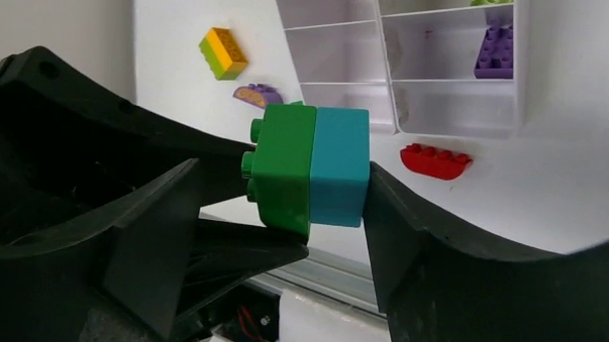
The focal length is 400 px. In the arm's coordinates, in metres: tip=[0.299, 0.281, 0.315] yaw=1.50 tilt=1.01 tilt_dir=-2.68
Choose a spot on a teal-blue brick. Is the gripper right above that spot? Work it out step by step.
Teal-blue brick: at (340, 169)
Going straight down, the gripper lands at: (484, 125)
Error right in the image ~ 0.029 m (measured in the arm's xy plane; from this camera angle, the point appears left of the landing spot)
Error up in the image ~ 0.003 m
Image right, in the arm's axes = (cos(yaw), sin(yaw)) = (cos(1.50), sin(1.50)) = (0.071, 0.997)
Image up, in the arm's axes = (-sin(yaw), cos(yaw)) = (-0.997, 0.071)
Move = error right * image right + error up * image up = 0.029 * (0.071, 0.997) + 0.003 * (-0.997, 0.071) = (-0.001, 0.029) m
Goal = tip + move = (0.299, 0.281) + (-0.001, 0.029) = (0.298, 0.310) m
Length of the move = sqrt((-0.001)**2 + 0.029**2) = 0.029 m
Lined up (within 0.02 m)? 0.029 >= 0.02, so no
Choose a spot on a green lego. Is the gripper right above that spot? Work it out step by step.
Green lego: at (278, 167)
Going straight down, the gripper lands at: (484, 125)
Error right in the image ~ 0.012 m (measured in the arm's xy plane; from this camera angle, the point appears left of the landing spot)
Error up in the image ~ 0.004 m
Image right, in the arm's axes = (cos(yaw), sin(yaw)) = (cos(1.50), sin(1.50)) = (0.071, 0.997)
Image up, in the arm's axes = (-sin(yaw), cos(yaw)) = (-0.997, 0.071)
Move = error right * image right + error up * image up = 0.012 * (0.071, 0.997) + 0.004 * (-0.997, 0.071) = (-0.003, 0.012) m
Goal = tip + move = (0.299, 0.281) + (-0.003, 0.012) = (0.296, 0.293) m
Length of the move = sqrt((-0.003)**2 + 0.012**2) = 0.012 m
Lined up (within 0.02 m)? 0.012 < 0.02, so yes
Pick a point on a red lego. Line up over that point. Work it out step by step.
Red lego: at (430, 161)
Going straight down, the gripper lands at: (484, 125)
Error right in the image ~ -0.040 m
Error up in the image ~ -0.035 m
Image right, in the arm's axes = (cos(yaw), sin(yaw)) = (cos(1.50), sin(1.50)) = (0.071, 0.997)
Image up, in the arm's axes = (-sin(yaw), cos(yaw)) = (-0.997, 0.071)
Move = error right * image right + error up * image up = -0.040 * (0.071, 0.997) + (-0.035) * (-0.997, 0.071) = (0.032, -0.042) m
Goal = tip + move = (0.299, 0.281) + (0.032, -0.042) = (0.331, 0.239) m
Length of the move = sqrt(0.032**2 + (-0.042)**2) = 0.053 m
Lined up before moving (within 0.02 m)? 0.053 >= 0.02, so no
